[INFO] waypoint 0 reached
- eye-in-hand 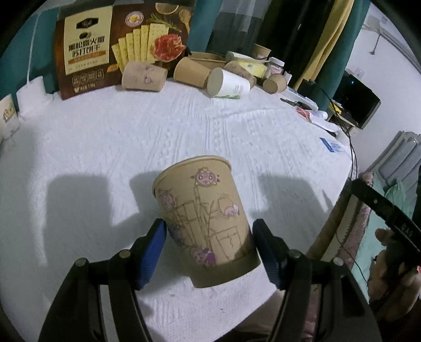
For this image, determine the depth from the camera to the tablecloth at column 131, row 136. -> 213 mm
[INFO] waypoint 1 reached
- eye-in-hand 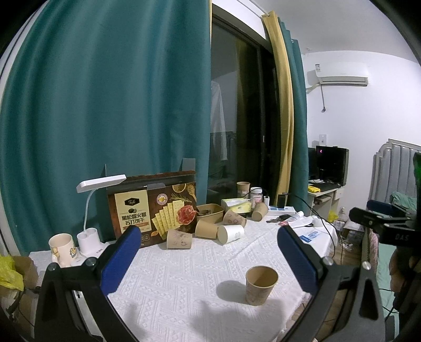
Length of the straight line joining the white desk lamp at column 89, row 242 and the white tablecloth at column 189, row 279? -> 365 mm
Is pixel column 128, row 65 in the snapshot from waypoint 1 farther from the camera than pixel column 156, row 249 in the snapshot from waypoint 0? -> yes
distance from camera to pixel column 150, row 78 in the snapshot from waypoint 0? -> 272 mm
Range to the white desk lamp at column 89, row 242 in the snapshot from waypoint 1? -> 415 mm
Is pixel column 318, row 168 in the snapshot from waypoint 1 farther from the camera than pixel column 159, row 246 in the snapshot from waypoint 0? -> yes
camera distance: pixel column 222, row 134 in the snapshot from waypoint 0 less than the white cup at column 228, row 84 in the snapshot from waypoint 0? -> yes
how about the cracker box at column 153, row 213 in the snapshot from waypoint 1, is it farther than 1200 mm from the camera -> no
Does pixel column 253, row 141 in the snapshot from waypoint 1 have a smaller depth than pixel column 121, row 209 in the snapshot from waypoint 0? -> no
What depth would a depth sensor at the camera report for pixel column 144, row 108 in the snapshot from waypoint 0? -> 261 mm
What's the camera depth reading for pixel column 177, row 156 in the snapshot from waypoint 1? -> 698 mm
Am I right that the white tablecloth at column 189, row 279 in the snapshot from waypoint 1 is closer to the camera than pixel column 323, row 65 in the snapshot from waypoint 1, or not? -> yes
